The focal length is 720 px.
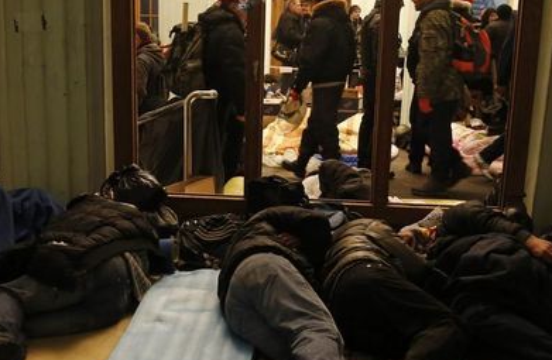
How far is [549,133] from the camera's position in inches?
163

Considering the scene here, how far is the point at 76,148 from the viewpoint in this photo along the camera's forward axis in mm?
4279

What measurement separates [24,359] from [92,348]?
0.89 ft

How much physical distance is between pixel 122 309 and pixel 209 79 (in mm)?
2437

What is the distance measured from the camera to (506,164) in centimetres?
431

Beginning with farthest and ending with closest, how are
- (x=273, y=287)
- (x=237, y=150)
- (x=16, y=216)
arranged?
1. (x=237, y=150)
2. (x=16, y=216)
3. (x=273, y=287)

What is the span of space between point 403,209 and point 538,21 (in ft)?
4.39

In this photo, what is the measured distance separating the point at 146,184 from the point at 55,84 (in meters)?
0.96

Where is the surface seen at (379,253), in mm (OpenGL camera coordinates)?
(431, -307, -3000)

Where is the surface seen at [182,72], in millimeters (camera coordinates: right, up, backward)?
(-667, 767, -5261)

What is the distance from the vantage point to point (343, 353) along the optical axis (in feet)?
8.80

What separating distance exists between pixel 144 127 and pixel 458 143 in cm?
318

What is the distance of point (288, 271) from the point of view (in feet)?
9.01

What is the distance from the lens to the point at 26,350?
8.87 feet

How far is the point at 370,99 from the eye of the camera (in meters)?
5.90

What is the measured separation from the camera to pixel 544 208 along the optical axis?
13.9 ft

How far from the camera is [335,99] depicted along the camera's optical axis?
228 inches

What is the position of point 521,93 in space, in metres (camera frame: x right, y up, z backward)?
(1.44, 0.51, -4.24)

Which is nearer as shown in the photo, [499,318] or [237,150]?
[499,318]

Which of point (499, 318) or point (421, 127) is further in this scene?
point (421, 127)

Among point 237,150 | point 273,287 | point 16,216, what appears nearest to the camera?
point 273,287

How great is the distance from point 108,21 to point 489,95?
363cm

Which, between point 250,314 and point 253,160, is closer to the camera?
point 250,314
